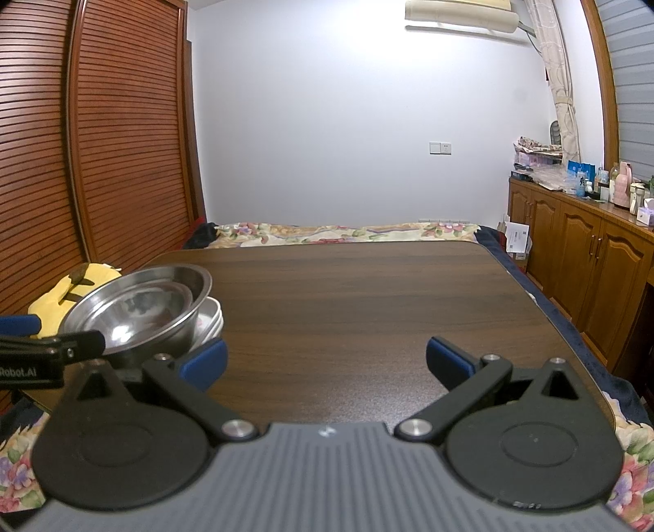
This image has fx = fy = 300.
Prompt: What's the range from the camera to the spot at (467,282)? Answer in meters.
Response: 0.38 m.

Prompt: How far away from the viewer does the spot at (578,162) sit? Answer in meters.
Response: 1.38 m.

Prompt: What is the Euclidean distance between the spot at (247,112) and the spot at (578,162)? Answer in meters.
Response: 2.39 m.

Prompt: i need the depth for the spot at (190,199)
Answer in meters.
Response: 1.36 m.

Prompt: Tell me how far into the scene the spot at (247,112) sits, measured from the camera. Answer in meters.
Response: 2.02 m.

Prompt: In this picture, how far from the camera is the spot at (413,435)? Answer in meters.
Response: 0.05 m.

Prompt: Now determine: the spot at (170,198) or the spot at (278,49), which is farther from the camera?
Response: The spot at (278,49).

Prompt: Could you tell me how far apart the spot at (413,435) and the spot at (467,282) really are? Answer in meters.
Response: 0.37 m.

